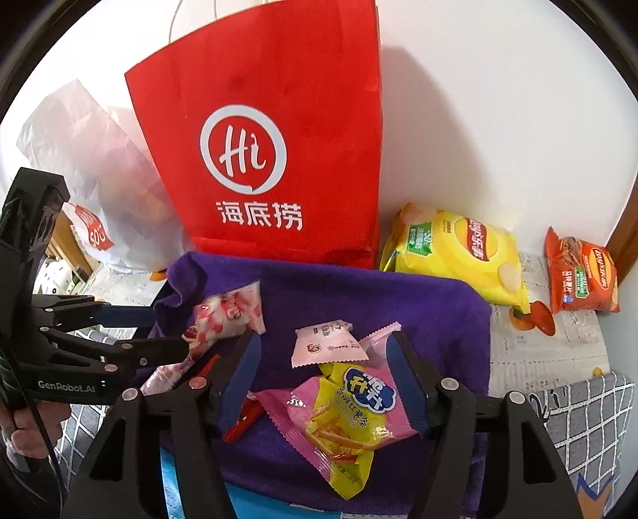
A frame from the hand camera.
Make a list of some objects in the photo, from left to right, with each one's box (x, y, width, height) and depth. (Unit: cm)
red paper bag: [126, 0, 256, 268]; 15.6 cm
red white snack packet: [141, 281, 125, 114]; 22.5 cm
purple cloth-lined tray: [155, 252, 336, 263]; 20.6 cm
red snack wrapper: [197, 354, 67, 89]; 17.3 cm
pink yellow snack bag: [256, 361, 159, 138]; 12.7 cm
small pink snack packet: [291, 320, 77, 48]; 17.6 cm
yellow chip bag: [380, 203, 150, 110]; 24.3 cm

